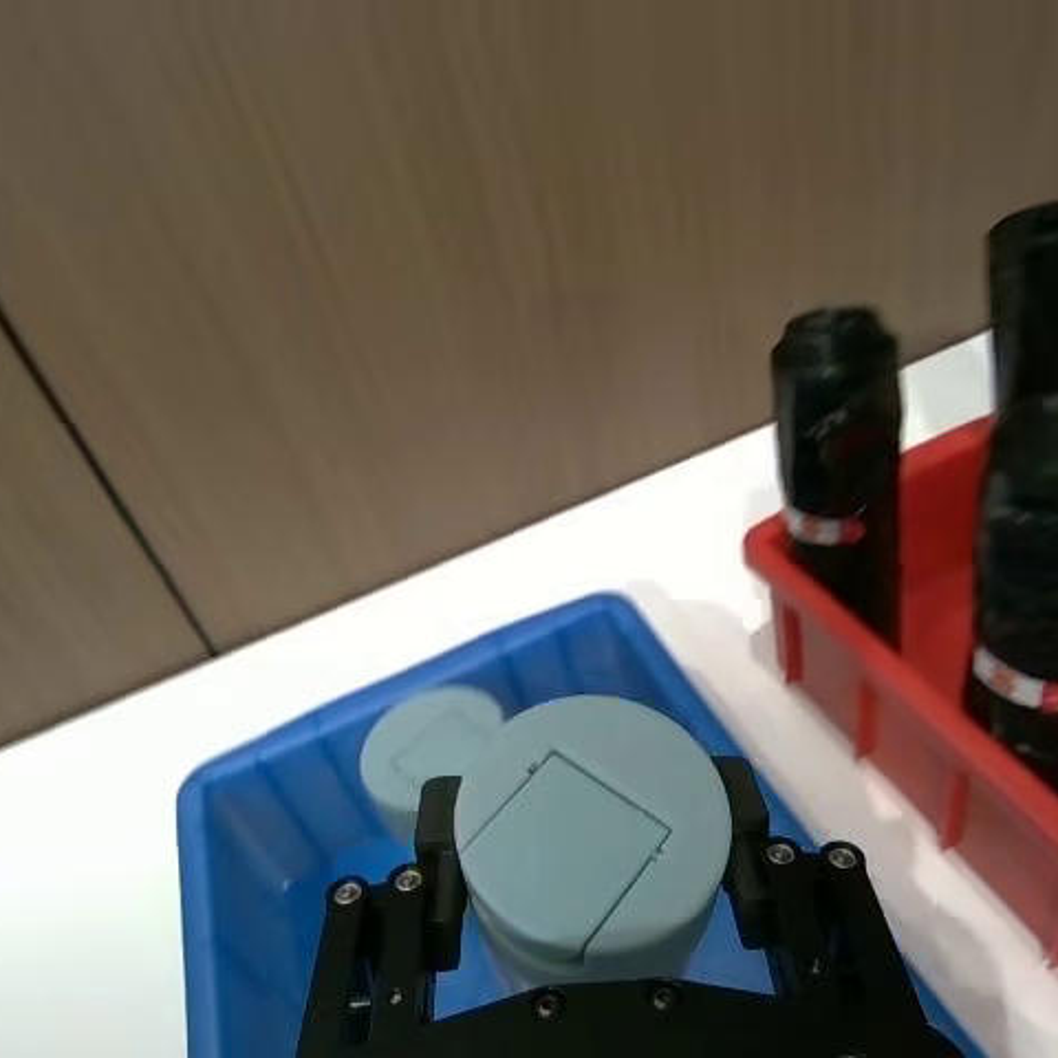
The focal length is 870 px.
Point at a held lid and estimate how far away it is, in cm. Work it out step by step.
Position in the image: (574, 834)
Edge pixels: (458, 849), (730, 827)
Size in the image = sqrt((730 - 458)^2 + (849 - 827)^2) = 273 px
Actual size: about 5.0 cm
Distance = focal length * actual size / size in the image = 870 * 5.0 / 273 = 15.9 cm
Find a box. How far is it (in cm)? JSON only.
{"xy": [252, 807], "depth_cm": 31.1}
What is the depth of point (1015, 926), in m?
0.276
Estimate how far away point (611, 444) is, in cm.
50.3
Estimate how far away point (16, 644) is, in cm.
41.7
